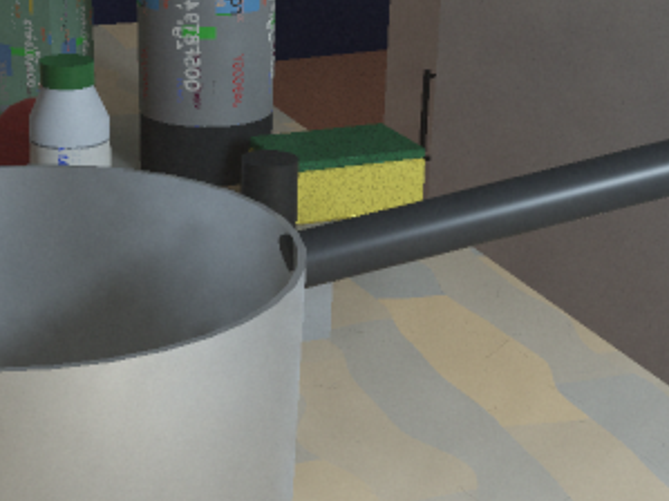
Between the pot near (72,459) and the sponge near (350,171), the distance is 470mm.
Between point (236,133) and point (497,211), the distance is 415mm.
Between point (155,446) and point (377,390), the distance is 242mm.
Between point (652,211) and point (432,12), the distance is 1178mm.
Looking through the camera, the pot near (72,459) is about 445mm away.
By my estimate, the sponge near (350,171) is 893mm from the camera.
